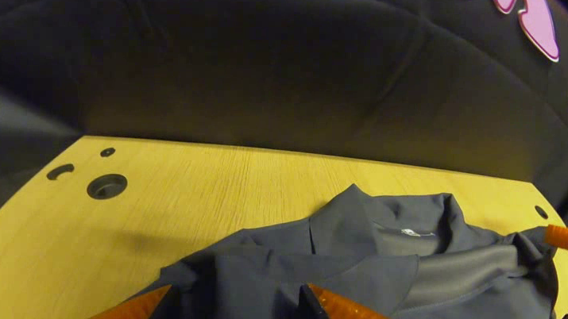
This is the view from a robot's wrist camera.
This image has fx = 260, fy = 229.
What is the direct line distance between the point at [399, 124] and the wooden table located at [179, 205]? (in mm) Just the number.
318
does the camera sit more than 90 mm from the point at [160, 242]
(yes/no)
Yes.
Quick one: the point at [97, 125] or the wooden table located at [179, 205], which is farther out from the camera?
point at [97, 125]
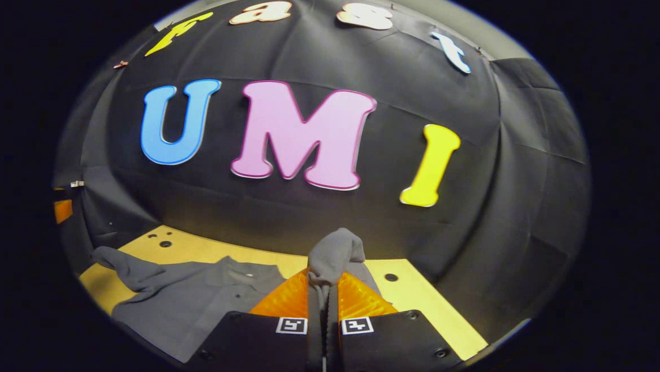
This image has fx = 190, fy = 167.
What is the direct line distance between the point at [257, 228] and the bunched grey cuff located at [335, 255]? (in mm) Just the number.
494
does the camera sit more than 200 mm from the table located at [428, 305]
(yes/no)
Yes.
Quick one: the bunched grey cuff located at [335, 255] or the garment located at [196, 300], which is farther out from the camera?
garment
